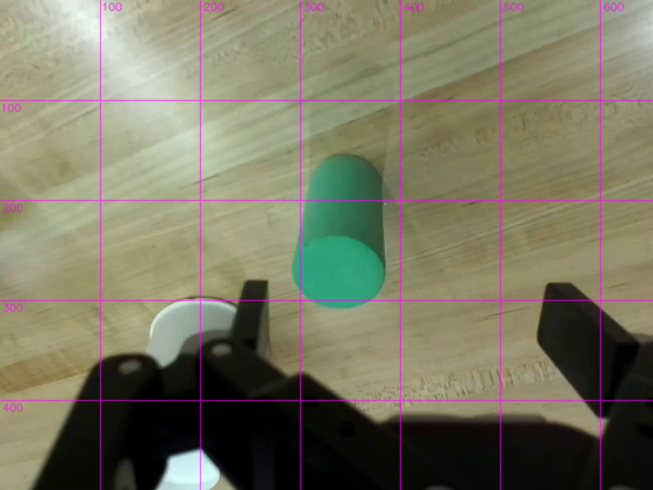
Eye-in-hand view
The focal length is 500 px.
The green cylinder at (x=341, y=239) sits 190 millimetres from the camera.
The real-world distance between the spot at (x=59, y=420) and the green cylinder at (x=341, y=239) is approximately 350 millimetres.
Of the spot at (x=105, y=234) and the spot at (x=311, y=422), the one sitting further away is the spot at (x=105, y=234).
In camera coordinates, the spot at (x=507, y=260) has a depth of 289 millimetres.
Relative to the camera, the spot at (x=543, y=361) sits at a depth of 325 millimetres.
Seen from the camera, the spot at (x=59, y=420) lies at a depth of 410 millimetres.
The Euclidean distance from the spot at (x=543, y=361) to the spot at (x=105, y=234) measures 287 millimetres.
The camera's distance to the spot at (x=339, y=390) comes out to 357 millimetres.
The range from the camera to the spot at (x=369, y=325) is 323 millimetres.
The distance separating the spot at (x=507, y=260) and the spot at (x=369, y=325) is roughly 94 millimetres.
